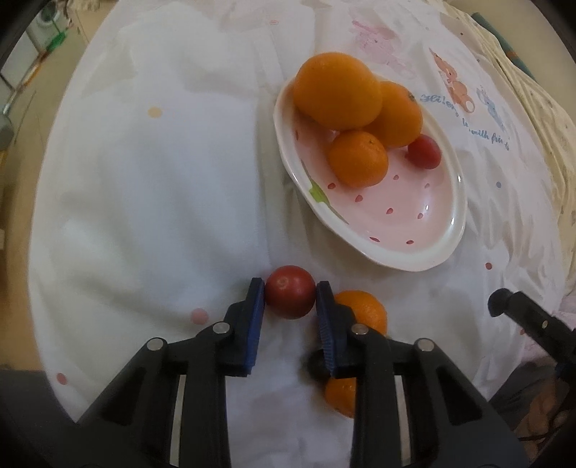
Query: From where the camera stands, is the plate near (452, 230) or the red tomato near (290, 297) closer?
Result: red tomato
Query: From the camera's point of view, is the orange near (364, 310) more than 6 cm away?
Result: Yep
Query: camera to the point at (219, 182) distance pls
In centimeters, please.
Result: 12.3
